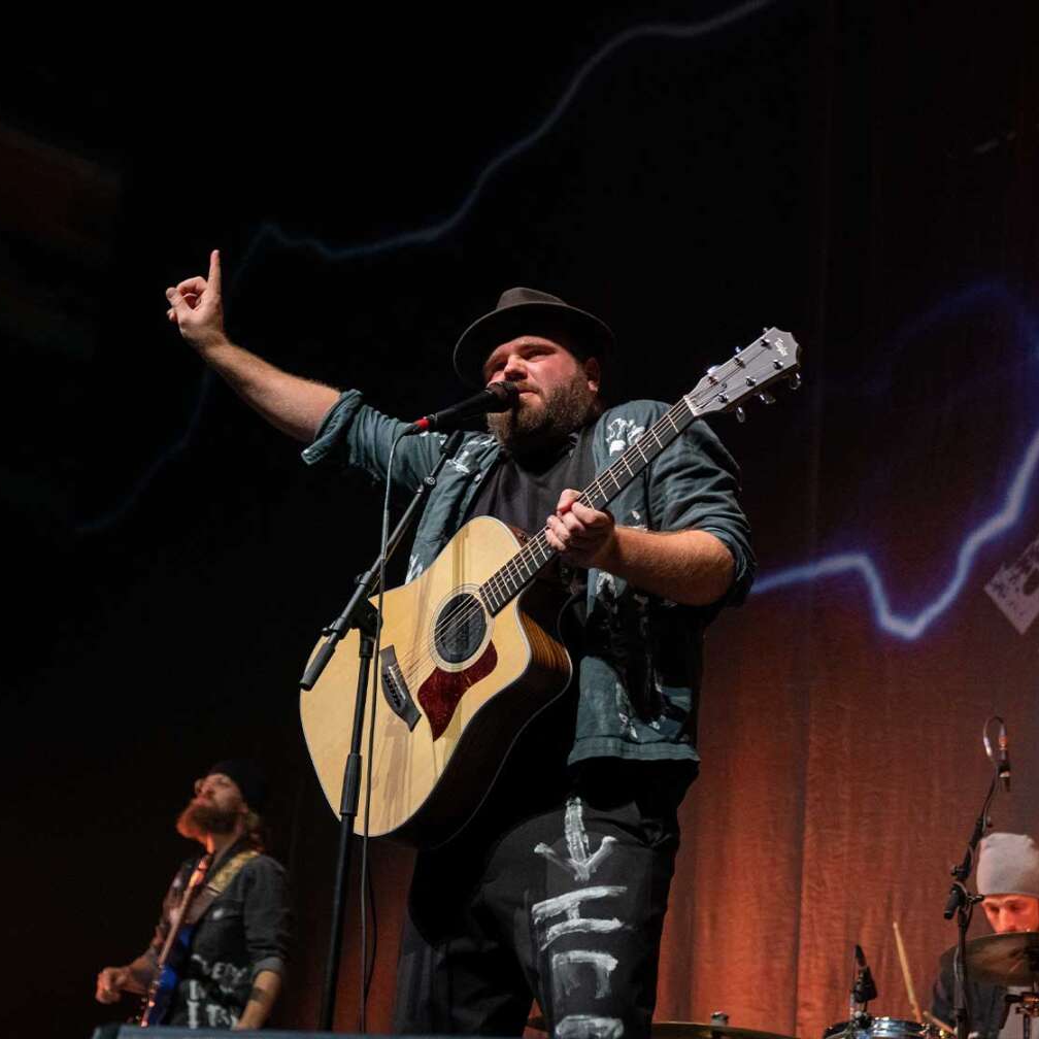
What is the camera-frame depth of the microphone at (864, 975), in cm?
424.6
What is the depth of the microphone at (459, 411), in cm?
282.8
